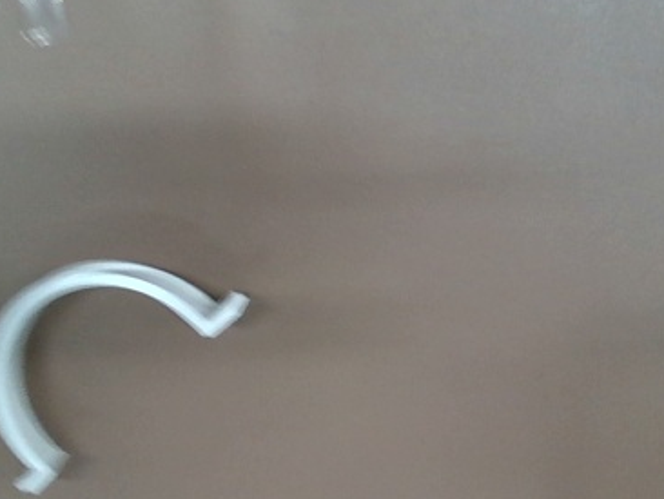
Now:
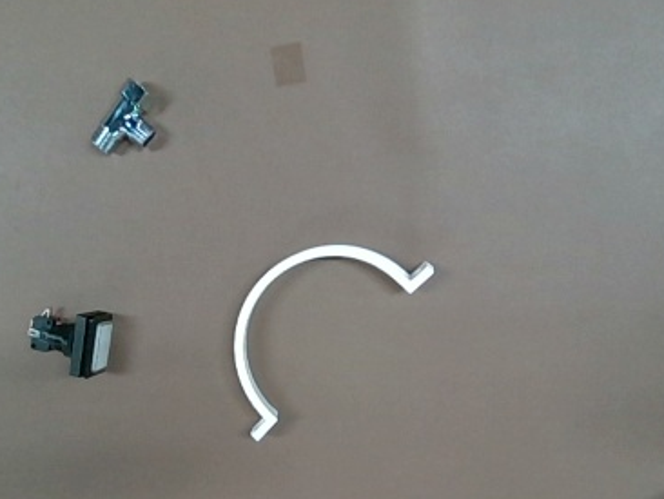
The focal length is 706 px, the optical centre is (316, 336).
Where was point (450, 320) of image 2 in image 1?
[272, 361]
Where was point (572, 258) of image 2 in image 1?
[434, 294]
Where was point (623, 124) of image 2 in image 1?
[516, 117]
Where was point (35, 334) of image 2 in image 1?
out of view
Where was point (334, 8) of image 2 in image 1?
out of view
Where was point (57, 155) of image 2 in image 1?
out of view
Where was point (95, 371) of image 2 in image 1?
out of view
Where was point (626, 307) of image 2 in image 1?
[503, 360]
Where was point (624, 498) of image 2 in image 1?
out of view
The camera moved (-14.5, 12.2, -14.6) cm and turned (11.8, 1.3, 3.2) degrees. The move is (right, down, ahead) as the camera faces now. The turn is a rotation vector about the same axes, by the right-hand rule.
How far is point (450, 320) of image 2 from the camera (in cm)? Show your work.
Same point in image 1: (272, 361)
Lens distortion: small
Without the rotation = (272, 361) rotated by (-11.8, -1.3, -3.2) degrees = (260, 513)
Parallax in y = 513 - 320 = 193 px
Pixels from centre = 513 - 336 = 177 px
Depth = (focal length × move down - pixels from centre × move ahead) / parallax = (706 × 12.2 - 177 × (-14.6)) / 193 = (8613.2 - (-2584.2)) / 193 = 11197.4 / 193 = 58.0 cm
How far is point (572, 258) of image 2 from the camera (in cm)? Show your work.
Same point in image 1: (434, 294)
Lens distortion: small
Without the rotation = (434, 294) rotated by (-11.8, -1.3, -3.2) degrees = (420, 434)
Parallax in y = 434 - 258 = 176 px
Pixels from centre = 434 - 336 = 98 px
Depth = (focal length × move down - pixels from centre × move ahead) / parallax = (706 × 12.2 - 98 × (-14.6)) / 176 = (8613.2 - (-1430.8)) / 176 = 10044 / 176 = 57.1 cm
